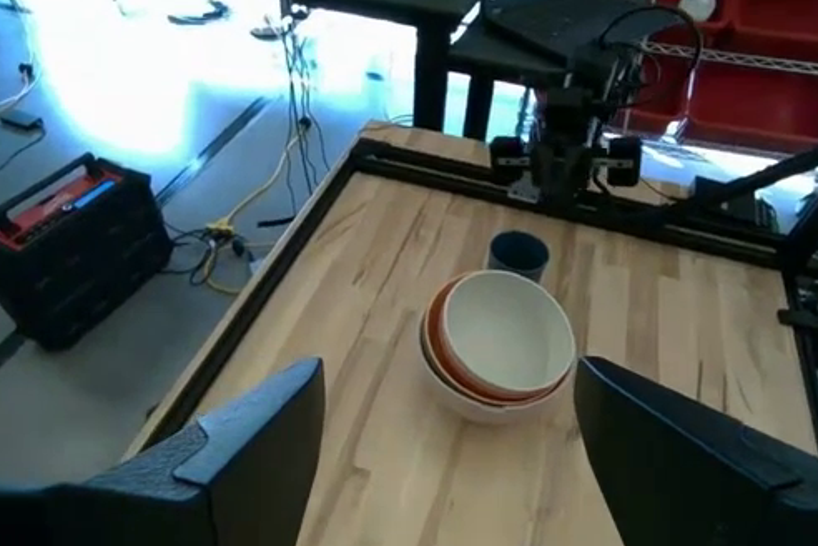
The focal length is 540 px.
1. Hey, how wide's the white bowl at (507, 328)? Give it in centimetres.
About 15.4 cm across.
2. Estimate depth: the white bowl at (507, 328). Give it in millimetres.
Close to 629 mm.
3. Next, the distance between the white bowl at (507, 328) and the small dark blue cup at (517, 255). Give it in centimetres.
roughly 14.8 cm
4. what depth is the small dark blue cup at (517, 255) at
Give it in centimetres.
The camera is 73.8 cm from the small dark blue cup at (517, 255).
